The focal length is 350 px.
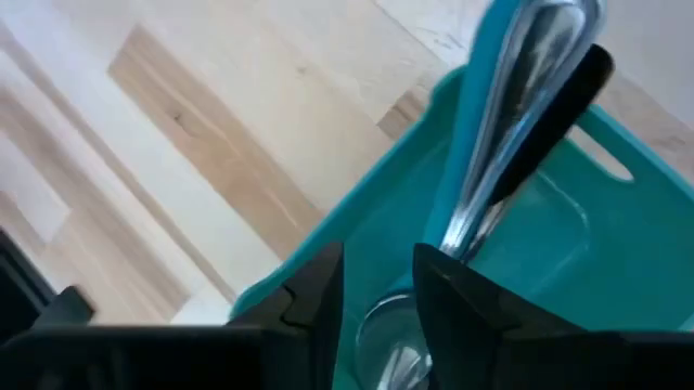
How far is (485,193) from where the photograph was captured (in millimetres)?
117

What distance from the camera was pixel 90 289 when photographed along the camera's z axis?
23.3cm

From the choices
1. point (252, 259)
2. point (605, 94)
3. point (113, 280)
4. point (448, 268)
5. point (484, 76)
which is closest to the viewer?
point (448, 268)

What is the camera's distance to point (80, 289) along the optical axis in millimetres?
235

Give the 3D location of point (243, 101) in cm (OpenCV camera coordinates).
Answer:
(-5.8, -5.4, 19.8)

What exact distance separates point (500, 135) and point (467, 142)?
10 mm

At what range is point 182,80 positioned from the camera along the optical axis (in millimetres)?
207

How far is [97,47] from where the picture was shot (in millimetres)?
219

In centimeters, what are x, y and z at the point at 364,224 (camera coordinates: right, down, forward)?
(0.9, 1.4, 18.0)

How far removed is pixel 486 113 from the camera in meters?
0.109

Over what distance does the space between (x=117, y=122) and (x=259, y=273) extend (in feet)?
0.430

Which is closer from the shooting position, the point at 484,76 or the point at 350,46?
the point at 484,76

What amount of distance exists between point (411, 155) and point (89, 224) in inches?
8.39

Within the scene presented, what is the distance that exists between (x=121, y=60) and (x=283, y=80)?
0.357 ft

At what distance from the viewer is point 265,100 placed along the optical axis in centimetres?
19.5

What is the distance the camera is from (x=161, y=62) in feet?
0.687

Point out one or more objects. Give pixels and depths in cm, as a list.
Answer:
- dark-handled utensil (564, 103): 10.1 cm
- metal spoon (510, 119): 10.7 cm

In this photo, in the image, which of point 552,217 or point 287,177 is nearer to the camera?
point 552,217
